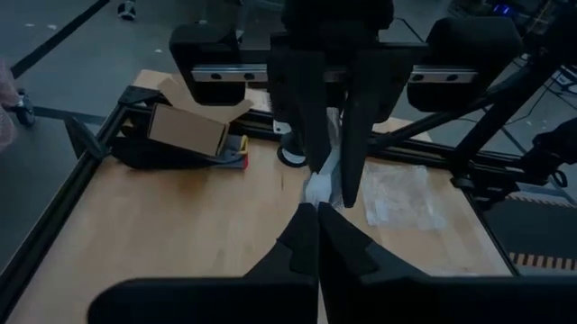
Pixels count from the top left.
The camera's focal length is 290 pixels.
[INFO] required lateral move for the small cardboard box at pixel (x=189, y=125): left
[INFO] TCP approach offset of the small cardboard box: 32.1 centimetres
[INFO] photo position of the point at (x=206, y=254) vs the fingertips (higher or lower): lower
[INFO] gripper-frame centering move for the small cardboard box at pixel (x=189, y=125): left: 15.8 centimetres; down: 3.6 centimetres
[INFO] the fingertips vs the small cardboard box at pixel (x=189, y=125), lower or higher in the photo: lower
